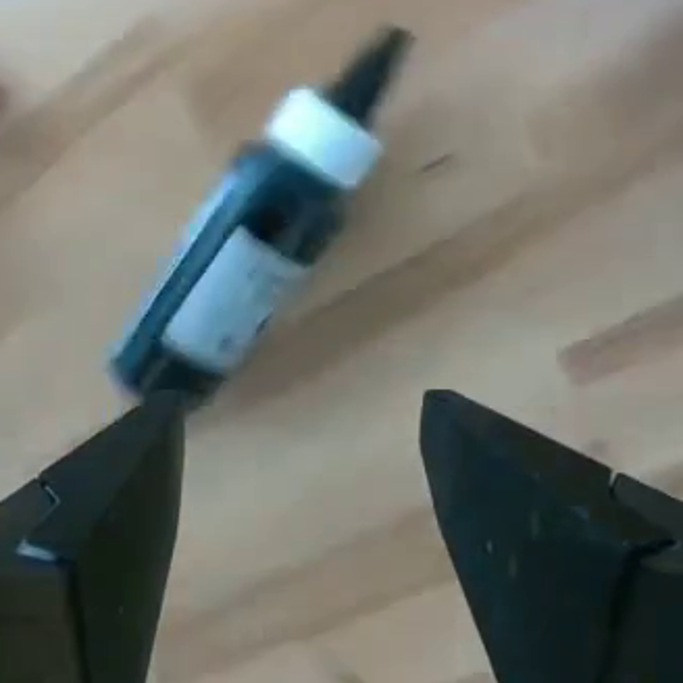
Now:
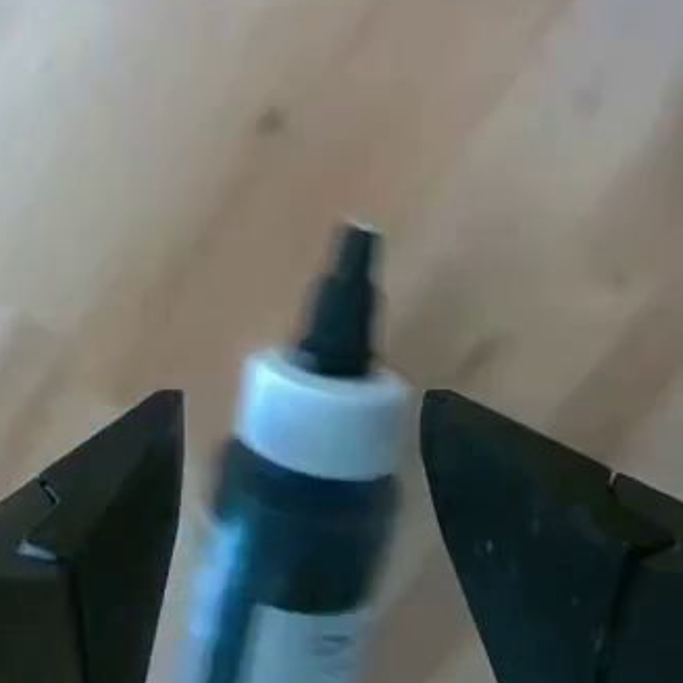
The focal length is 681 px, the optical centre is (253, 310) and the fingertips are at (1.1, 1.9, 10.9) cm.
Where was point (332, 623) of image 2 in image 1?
[274, 263]
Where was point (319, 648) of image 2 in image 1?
[254, 275]
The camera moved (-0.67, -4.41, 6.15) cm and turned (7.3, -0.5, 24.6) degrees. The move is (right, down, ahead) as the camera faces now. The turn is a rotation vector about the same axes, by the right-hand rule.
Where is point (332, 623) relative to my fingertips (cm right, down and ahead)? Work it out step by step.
In image 1: (274, 263)
Lens distortion: small
With the camera's turn undone = (274, 263) rotated by (-7.3, 0.5, -24.6) degrees = (277, 342)
Disparity in y = 342 - 623 = -281 px
Pixels from centre = 342 - 310 = 32 px
Depth = (focal length * move down - pixels from centre * move ahead) / disparity = (681 * (-4.41) - 32 * 6.15) / (-281) = (-3003.21 - 196.8) / (-281) = -3200.01 / (-281) = 11.4 cm
Right of the camera = (x - centre x) * depth / focal length = (332 - 253) * 11.4 / 681 = 1.3 cm
Down from the camera = (y - centre y) * depth / focal length = (623 - 310) * 11.4 / 681 = 5.2 cm
Offset = (right, down, depth) - fingertips = (1.3, 5.2, 11.4) - (1.1, 1.9, 10.9) = (0.2, 3.3, 0.5) cm
Would closing now pinch that exact spot? no
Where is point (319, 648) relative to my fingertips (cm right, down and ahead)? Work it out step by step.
In image 1: (254, 275)
Lens distortion: small
With the camera's turn undone = (254, 275) rotated by (-7.3, 0.5, -24.6) degrees = (263, 361)
Disparity in y = 361 - 648 = -287 px
Pixels from centre = 361 - 310 = 51 px
Depth = (focal length * move down - pixels from centre * move ahead) / disparity = (681 * (-4.41) - 51 * 6.15) / (-287) = (-3003.21 - 313.65) / (-287) = -3316.86 / (-287) = 11.6 cm
Right of the camera = (x - centre x) * depth / focal length = (319 - 253) * 11.6 / 681 = 1.1 cm
Down from the camera = (y - centre y) * depth / focal length = (648 - 310) * 11.6 / 681 = 5.8 cm
Offset = (right, down, depth) - fingertips = (1.1, 5.8, 11.6) - (1.1, 1.9, 10.9) = (0.0, 3.9, 0.7) cm
Would closing now pinch that exact spot? no
